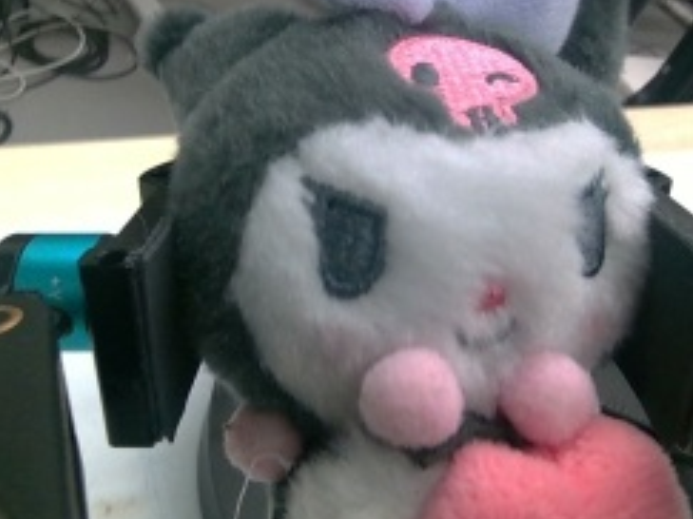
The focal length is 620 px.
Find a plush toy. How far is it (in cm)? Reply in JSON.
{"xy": [412, 195], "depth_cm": 7.2}
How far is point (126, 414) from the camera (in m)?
0.080
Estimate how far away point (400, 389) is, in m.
0.069
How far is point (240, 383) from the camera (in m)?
0.082
